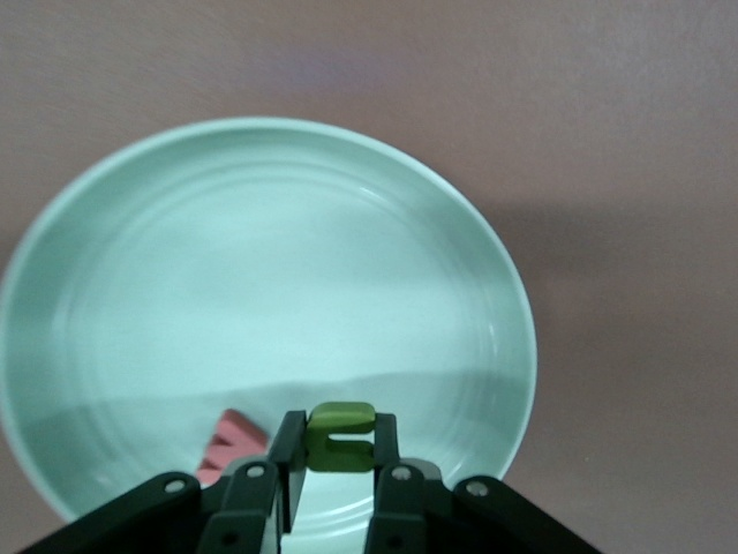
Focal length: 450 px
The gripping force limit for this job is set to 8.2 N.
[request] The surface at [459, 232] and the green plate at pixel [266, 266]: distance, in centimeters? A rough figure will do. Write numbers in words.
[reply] Seven centimetres
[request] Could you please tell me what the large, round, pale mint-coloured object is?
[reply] A plate
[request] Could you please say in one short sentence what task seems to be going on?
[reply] The gripper seems to be moving small letter-shaped pieces into or out of a plate.
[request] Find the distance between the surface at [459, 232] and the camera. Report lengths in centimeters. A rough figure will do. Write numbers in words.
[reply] Sixteen centimetres
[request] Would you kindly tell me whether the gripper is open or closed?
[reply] Closed on an object
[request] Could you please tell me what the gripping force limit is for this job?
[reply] 8.2 N
